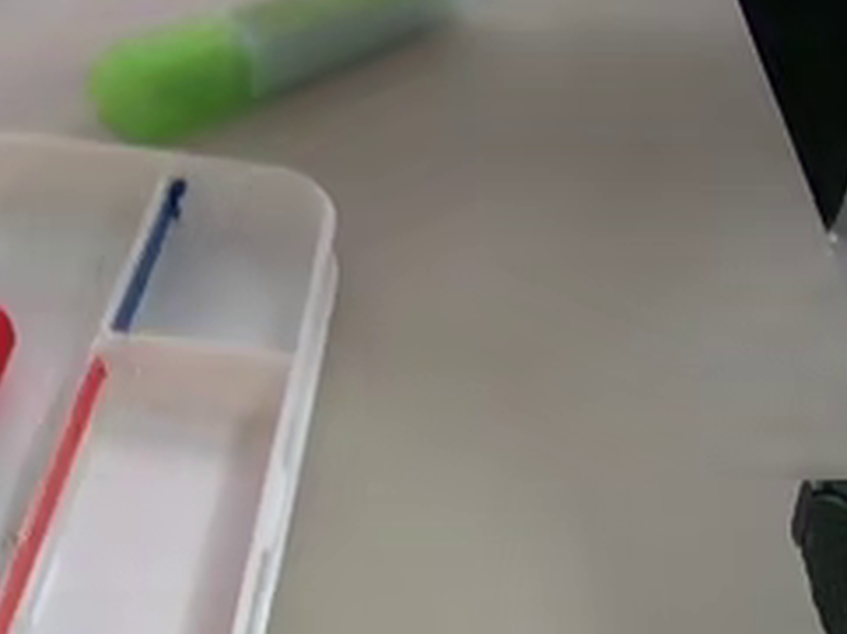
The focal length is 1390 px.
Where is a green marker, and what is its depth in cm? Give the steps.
Pixel: (169, 82)
Edges: (262, 1), (291, 84)
Size in pixels = √((291 - 262)² + (84 - 1)²) = 88 px
Real size ≈ 2.2 cm
Depth = focal length · real size / size in pixels = 1390 · 2.2 / 88 = 34.8 cm
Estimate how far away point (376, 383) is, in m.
0.269
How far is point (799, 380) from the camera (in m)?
0.275
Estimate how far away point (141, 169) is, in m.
0.298
